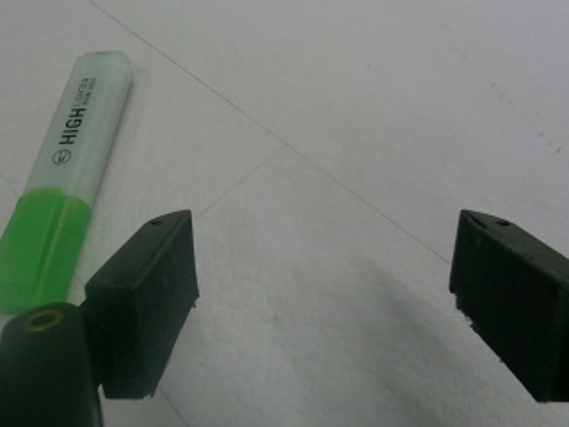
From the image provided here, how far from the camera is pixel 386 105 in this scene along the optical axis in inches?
6.68

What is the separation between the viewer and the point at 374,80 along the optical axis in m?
0.178

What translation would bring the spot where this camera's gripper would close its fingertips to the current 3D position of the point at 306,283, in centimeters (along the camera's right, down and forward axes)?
(-0.3, 1.7, 1.9)

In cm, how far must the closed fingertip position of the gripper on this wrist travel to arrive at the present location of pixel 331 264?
2.5

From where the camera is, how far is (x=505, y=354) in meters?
0.080

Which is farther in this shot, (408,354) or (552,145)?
(552,145)

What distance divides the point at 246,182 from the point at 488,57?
13.2cm

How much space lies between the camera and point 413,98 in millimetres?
171

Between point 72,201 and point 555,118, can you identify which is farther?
point 555,118

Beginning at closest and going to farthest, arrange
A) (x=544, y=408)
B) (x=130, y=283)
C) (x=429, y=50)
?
(x=130, y=283)
(x=544, y=408)
(x=429, y=50)

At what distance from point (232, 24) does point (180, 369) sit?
172 millimetres

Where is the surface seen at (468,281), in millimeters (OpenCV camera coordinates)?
(43, 16, 91)

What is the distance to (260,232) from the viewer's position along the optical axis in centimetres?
14.2

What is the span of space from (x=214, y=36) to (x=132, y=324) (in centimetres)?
17.5

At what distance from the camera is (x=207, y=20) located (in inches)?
8.20

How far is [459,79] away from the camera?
17.6cm

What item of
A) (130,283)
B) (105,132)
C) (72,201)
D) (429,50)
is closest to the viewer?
(130,283)

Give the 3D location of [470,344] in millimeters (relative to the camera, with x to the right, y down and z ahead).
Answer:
(58, 40, 118)

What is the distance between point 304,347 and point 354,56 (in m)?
0.139

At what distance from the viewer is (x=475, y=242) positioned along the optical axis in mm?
87

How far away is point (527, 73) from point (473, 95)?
0.100ft

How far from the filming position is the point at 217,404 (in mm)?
114

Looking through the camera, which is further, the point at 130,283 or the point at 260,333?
the point at 260,333

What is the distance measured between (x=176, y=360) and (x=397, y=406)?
0.222 feet

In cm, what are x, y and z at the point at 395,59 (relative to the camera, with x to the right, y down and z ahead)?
(5.3, -7.4, 18.4)

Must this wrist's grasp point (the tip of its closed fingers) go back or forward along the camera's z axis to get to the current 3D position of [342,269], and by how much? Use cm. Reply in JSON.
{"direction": "forward", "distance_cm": 2.1}

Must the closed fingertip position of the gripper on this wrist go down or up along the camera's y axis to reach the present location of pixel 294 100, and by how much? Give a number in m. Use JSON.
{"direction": "up", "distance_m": 0.057}
